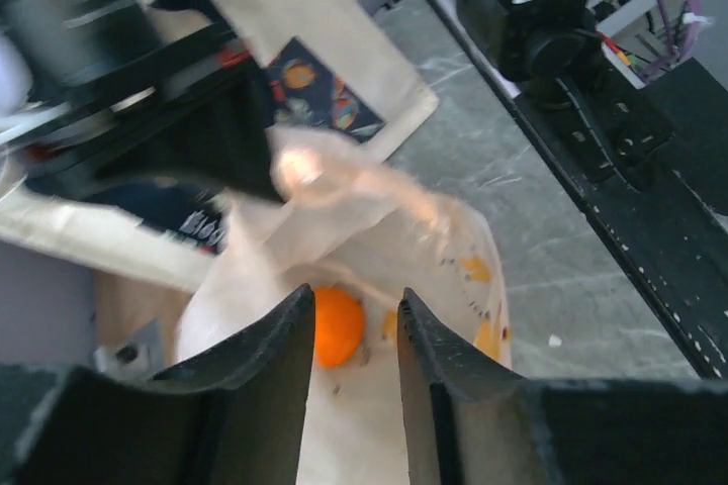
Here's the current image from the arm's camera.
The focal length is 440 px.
Operator: What lateral correction lines the TCP up with the orange? Spell it out.
Robot: three centimetres left
Operator: Along the viewing direction, how far away is the orange? Spell it out.
Robot: forty-three centimetres
